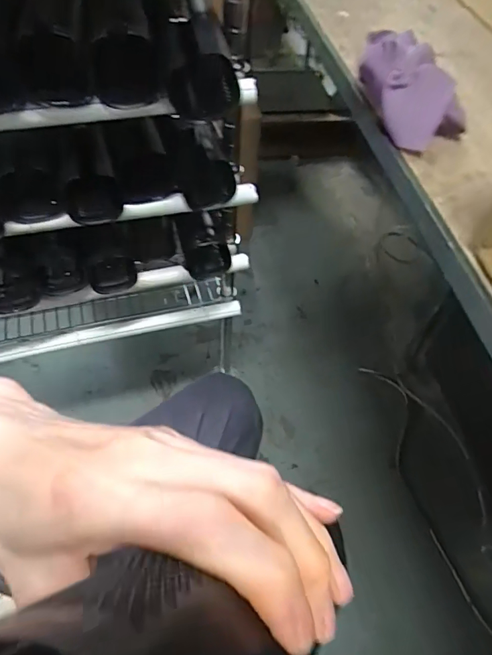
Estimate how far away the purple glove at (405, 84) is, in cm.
44.0
